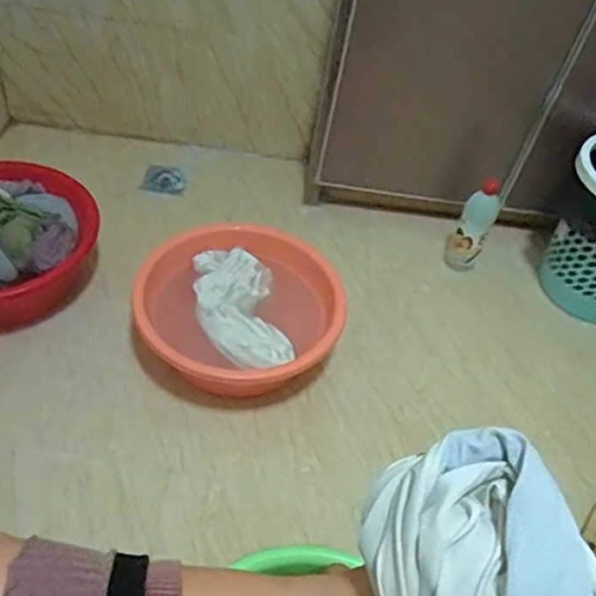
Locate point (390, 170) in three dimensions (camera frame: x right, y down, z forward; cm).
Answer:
(19.0, -26.7, 129.2)

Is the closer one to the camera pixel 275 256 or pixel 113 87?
pixel 275 256

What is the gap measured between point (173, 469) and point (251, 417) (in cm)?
15.1

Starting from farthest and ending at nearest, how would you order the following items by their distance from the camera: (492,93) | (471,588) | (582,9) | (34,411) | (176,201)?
(176,201)
(492,93)
(582,9)
(34,411)
(471,588)

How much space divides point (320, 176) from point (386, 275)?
0.863 ft

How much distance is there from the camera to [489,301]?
1225mm

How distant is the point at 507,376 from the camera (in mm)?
1102

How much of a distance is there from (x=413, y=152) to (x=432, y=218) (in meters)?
0.151

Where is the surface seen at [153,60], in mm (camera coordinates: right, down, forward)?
(-321, -528, 1327)

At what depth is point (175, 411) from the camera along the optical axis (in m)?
0.936

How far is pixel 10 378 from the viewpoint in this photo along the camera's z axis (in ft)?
3.187

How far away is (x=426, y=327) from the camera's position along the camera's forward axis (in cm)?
116.5

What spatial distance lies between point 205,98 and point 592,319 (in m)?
0.934

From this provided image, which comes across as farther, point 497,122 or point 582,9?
point 497,122

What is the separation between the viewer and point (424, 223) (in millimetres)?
1319

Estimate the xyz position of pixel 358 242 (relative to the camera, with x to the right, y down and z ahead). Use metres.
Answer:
(0.121, -0.113, 1.262)

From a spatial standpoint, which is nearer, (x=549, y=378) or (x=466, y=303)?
(x=549, y=378)

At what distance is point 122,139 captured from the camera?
146.9 centimetres

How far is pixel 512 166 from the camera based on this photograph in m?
1.231

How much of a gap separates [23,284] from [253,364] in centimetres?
40.6

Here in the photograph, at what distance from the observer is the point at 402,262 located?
49.28 inches

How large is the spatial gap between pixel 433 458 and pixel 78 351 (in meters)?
0.861

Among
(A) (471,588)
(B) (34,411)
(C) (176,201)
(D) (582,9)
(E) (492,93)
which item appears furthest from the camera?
(C) (176,201)
